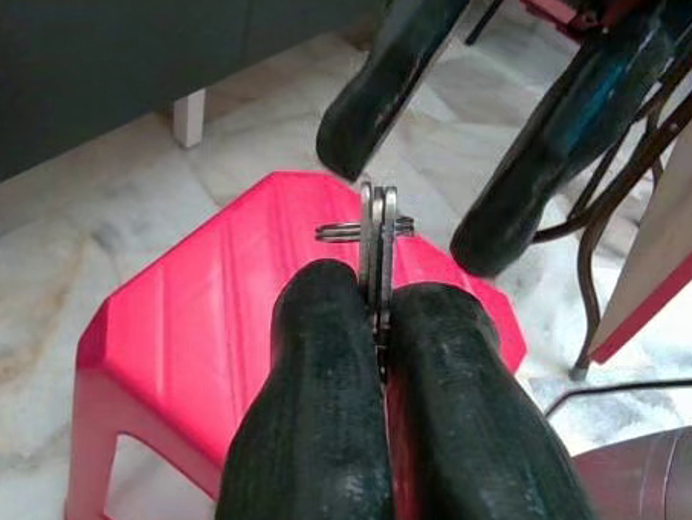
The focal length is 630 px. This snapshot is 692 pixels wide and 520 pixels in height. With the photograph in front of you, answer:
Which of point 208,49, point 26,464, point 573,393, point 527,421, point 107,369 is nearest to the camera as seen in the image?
point 527,421

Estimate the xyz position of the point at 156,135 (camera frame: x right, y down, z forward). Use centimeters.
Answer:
(-35.6, -23.3, 115.2)

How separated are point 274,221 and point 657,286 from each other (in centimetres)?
42.6

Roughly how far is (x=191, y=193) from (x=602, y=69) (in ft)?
3.316

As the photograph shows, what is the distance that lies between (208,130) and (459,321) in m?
1.175

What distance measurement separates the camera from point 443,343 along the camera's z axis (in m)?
0.074

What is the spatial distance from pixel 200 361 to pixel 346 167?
0.305m

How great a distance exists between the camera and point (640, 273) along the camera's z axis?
763mm

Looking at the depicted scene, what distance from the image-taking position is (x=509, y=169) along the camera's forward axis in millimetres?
137

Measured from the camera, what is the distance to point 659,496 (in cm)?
32.1

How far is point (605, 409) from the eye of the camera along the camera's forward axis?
1.005 m

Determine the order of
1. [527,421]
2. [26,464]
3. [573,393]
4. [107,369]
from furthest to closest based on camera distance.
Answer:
[573,393] → [26,464] → [107,369] → [527,421]

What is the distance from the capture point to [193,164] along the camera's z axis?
1129mm

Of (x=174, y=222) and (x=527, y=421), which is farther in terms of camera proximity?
(x=174, y=222)

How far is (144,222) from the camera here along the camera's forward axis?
1.020m

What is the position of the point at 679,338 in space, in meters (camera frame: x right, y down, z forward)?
(0.616, 0.146, 1.149)

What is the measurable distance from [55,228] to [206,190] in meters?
0.260

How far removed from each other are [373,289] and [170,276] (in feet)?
1.265

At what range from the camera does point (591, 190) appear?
101.8 centimetres

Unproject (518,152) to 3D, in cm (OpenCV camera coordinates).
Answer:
(3.8, -2.4, 13.7)

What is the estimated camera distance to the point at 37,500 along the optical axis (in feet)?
2.414

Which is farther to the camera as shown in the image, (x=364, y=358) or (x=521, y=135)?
(x=521, y=135)

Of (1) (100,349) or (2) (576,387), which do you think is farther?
(2) (576,387)
